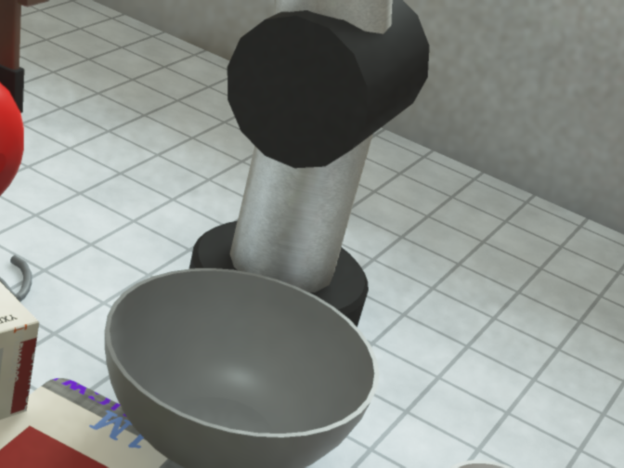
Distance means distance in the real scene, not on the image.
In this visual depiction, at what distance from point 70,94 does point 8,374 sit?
0.505 metres

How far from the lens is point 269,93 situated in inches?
33.55

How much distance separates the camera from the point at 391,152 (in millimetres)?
1277

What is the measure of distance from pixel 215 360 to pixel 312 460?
13.9 centimetres

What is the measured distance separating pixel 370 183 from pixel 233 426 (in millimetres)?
425

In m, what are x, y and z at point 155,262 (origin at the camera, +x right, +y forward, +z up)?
(-0.125, 0.997, -0.023)

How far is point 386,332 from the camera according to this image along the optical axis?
98.5 cm

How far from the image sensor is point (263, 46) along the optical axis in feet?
2.760

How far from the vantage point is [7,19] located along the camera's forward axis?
1.744 feet

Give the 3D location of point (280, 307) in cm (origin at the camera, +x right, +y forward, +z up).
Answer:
(-2.2, 87.3, -5.1)

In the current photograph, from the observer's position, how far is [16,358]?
77.3cm

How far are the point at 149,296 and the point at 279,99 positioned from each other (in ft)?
0.523

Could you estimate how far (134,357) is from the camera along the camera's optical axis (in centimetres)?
82.9

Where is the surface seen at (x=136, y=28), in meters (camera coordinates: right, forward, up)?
(-0.199, 1.410, 0.232)

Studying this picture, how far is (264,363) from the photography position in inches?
34.39

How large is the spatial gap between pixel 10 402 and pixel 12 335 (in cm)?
5.4

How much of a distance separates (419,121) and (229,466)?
25.05 inches

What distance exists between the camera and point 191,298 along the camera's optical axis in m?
0.863
